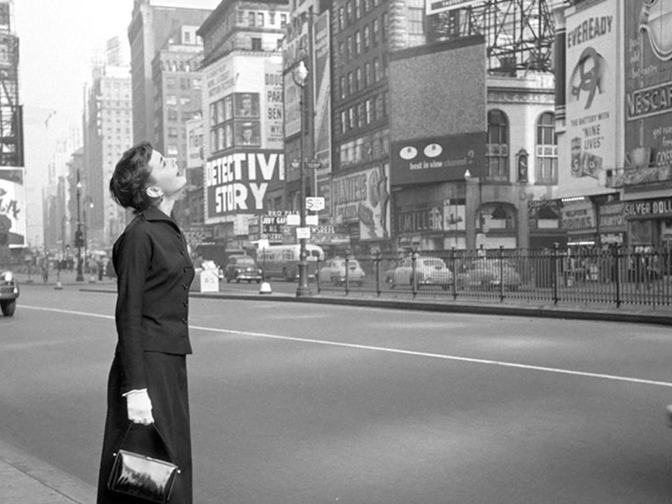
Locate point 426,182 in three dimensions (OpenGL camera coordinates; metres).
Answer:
(6.53, 5.06, -72.34)

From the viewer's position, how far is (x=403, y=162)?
74320 mm

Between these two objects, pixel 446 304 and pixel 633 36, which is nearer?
pixel 446 304

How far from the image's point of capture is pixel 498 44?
7393 centimetres

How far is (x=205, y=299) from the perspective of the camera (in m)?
37.7

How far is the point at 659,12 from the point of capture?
4265 cm

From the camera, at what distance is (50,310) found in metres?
29.6

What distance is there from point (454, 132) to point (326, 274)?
3159 cm

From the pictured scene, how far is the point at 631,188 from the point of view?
4433cm

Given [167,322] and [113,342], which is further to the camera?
[113,342]

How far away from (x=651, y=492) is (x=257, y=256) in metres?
57.0

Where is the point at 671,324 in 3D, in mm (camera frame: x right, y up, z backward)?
(6652, -1441, -19739)

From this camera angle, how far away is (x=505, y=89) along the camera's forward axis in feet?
236

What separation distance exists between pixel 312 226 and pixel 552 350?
65.0 m

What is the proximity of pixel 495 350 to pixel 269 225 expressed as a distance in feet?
99.6

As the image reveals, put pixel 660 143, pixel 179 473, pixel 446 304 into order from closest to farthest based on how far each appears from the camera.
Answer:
pixel 179 473 → pixel 446 304 → pixel 660 143

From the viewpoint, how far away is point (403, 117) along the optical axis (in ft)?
244

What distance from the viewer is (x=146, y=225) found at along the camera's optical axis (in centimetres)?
401

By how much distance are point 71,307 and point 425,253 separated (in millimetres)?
11732

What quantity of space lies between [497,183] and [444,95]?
734 centimetres

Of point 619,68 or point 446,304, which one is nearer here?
point 446,304

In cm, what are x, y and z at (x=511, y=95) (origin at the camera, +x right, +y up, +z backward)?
(1266, 1125, -7219)

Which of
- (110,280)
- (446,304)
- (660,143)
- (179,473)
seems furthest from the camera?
(110,280)
